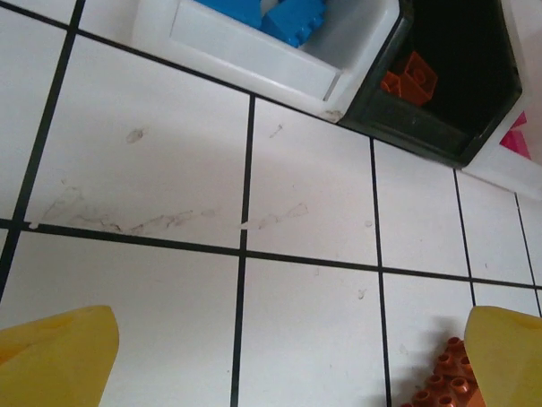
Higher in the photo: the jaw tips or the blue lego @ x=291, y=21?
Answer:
In the photo, the blue lego @ x=291, y=21 appears higher than the jaw tips.
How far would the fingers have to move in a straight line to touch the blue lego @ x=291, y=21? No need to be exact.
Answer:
The fingertips are 18 centimeters from the blue lego @ x=291, y=21.
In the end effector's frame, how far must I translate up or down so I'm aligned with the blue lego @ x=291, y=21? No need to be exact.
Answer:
In gripper coordinates, the vertical correction needed to align with the blue lego @ x=291, y=21 is 7 centimeters up.
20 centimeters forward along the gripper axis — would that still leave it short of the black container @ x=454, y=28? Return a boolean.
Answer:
true
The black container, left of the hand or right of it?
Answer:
Right, that's it.
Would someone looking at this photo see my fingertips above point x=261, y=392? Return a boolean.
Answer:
True.
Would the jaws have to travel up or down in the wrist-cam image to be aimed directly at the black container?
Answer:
The gripper should go up.
